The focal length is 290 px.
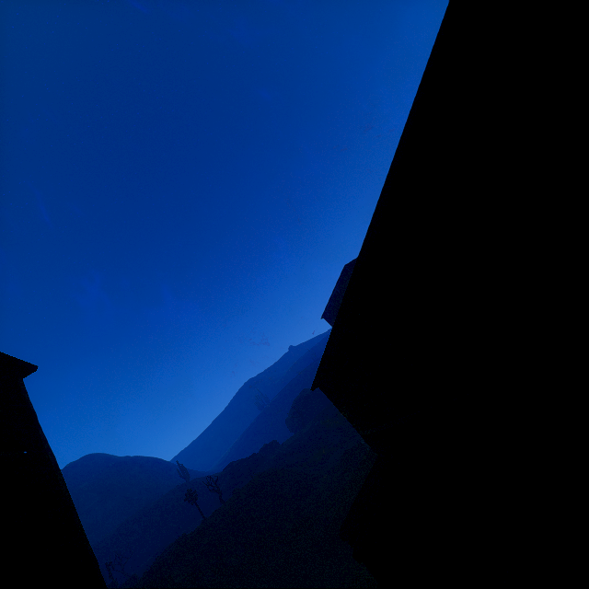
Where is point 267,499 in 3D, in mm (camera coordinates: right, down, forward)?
(-2457, 18534, 26656)

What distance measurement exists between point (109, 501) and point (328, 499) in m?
52.7

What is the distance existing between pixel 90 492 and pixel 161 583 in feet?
167

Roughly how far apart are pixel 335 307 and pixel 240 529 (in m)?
19.5

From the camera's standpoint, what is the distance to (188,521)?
42969 mm

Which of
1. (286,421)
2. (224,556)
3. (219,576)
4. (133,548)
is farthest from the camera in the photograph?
(286,421)

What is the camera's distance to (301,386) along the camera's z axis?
78125 mm

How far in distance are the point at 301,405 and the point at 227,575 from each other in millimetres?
37352

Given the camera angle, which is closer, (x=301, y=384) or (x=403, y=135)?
(x=403, y=135)

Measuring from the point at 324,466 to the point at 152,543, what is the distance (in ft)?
89.1

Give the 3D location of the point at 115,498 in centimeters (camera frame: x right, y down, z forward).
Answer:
(-3263, 3716, 5369)

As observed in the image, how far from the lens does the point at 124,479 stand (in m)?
60.3

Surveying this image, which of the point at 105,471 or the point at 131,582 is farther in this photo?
the point at 105,471

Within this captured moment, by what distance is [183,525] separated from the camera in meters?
42.1

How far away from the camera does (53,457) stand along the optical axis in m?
5.59

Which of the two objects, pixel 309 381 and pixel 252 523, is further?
pixel 309 381

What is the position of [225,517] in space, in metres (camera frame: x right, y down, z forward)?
(-5.91, 19.25, 25.41)

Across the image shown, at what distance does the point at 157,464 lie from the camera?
2773 inches

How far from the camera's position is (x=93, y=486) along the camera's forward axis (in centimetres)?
5759

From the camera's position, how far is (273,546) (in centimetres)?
2120

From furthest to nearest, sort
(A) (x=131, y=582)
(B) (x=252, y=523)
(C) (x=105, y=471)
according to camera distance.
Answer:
(C) (x=105, y=471), (A) (x=131, y=582), (B) (x=252, y=523)

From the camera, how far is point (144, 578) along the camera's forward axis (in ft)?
72.2

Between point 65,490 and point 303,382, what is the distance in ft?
250
